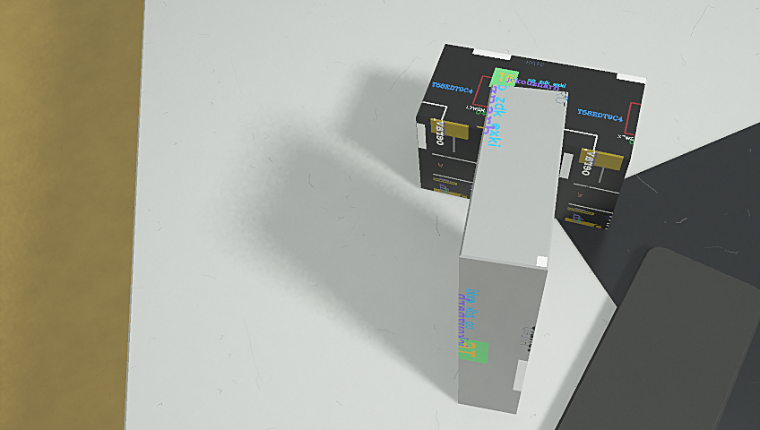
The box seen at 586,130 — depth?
approx. 410 millimetres
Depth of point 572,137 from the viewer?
approx. 408 millimetres
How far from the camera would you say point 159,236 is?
approx. 490 millimetres
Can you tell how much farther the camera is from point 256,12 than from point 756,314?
approx. 196 millimetres
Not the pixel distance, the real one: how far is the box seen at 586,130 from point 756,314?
approx. 144 millimetres
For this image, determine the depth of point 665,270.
approx. 431 millimetres
